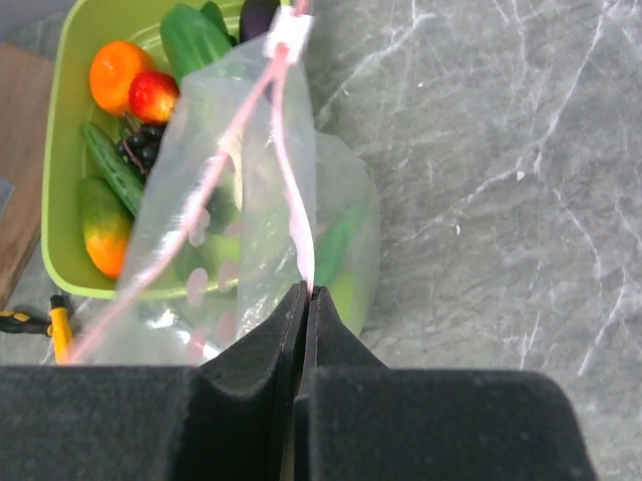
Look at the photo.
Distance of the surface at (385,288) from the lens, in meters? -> Around 0.414 m
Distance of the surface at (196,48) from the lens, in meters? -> Around 0.429 m
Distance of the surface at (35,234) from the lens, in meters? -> Around 0.547 m
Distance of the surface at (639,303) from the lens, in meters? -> Around 0.351 m
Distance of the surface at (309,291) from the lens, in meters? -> Around 0.135 m
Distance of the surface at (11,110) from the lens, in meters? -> Around 0.590 m
